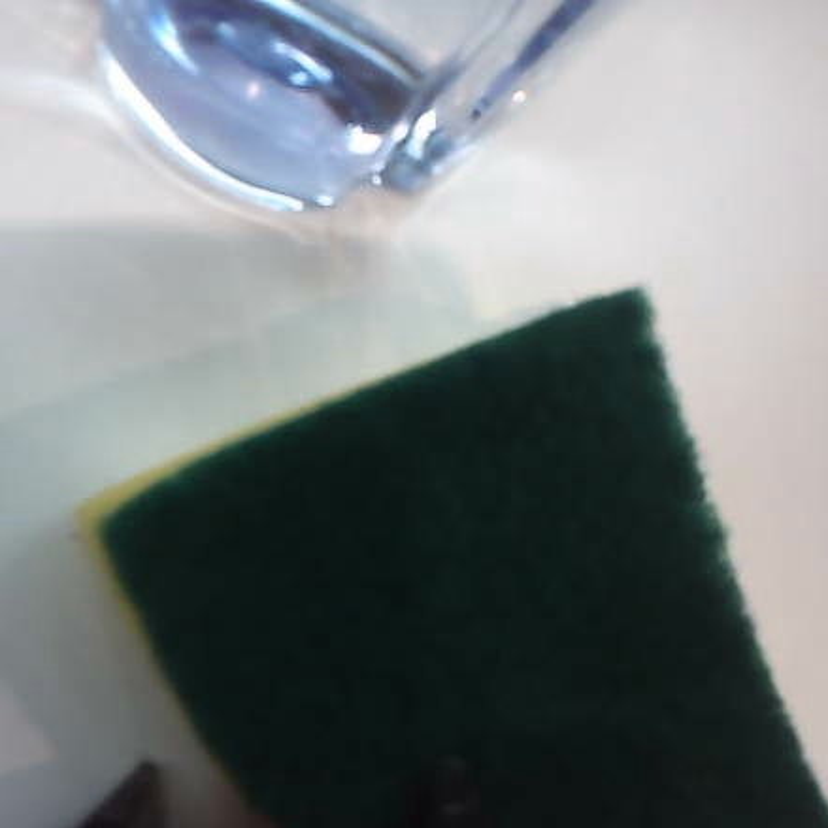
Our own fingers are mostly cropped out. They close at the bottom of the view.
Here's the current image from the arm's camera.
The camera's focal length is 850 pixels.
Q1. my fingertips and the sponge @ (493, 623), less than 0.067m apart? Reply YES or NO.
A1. YES

